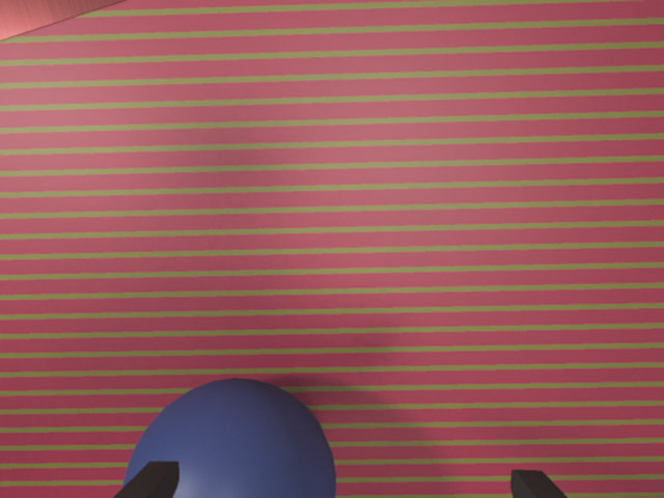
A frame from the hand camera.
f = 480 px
| tip-to-surface at (138,172) offset | 84mm to the left / 64mm up / 100mm forward |
| the ball @ (240,443) side relative to gripper (left/right) | left |
| remaining stroke from the jaw tips to the ball @ (240,443) | 41mm |
